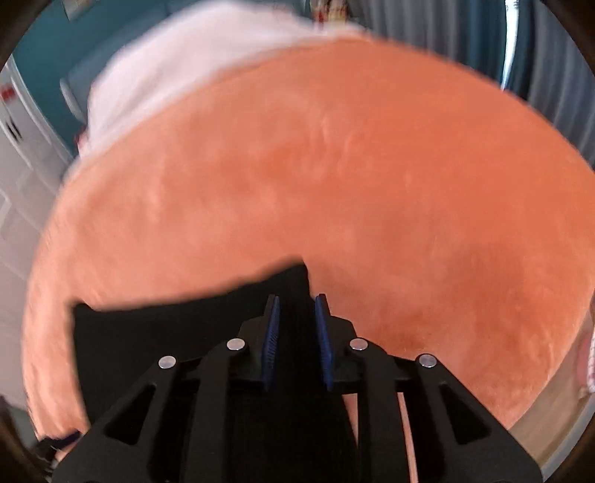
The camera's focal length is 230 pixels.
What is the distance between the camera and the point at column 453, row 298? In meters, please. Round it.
0.15 m.

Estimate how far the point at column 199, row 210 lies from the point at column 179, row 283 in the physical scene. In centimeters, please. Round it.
11 cm.

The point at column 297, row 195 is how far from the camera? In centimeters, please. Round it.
26 cm.

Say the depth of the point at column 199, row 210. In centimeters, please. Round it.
29 cm.

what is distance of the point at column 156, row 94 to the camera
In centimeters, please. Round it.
68 cm.

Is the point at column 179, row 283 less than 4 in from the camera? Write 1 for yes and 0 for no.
0

